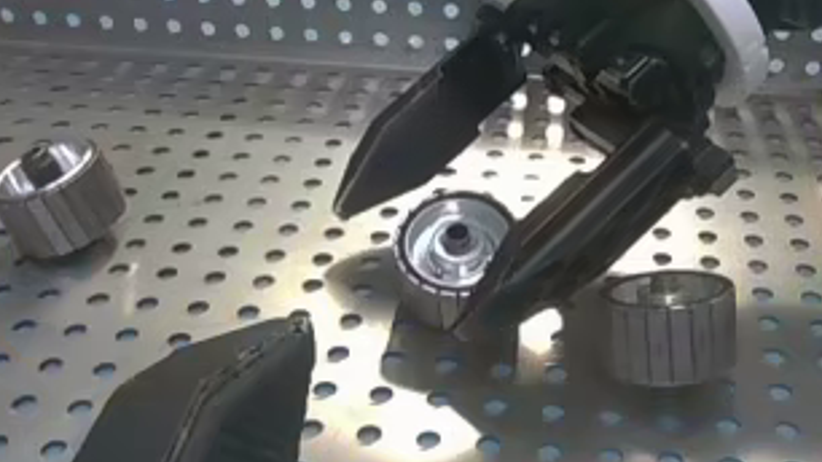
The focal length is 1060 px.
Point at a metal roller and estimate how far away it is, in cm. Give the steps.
Location: (667, 320)
Endpoints: (608, 330), (734, 330)
Size in pixels = 734 - 608 = 126 px
Physical size ~ 3.1 cm
Depth = focal length * physical size / size in pixels = 1060 * 3.1 / 126 = 26.1 cm
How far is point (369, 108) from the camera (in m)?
0.398
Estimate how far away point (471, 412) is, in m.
0.263
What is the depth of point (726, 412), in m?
0.263
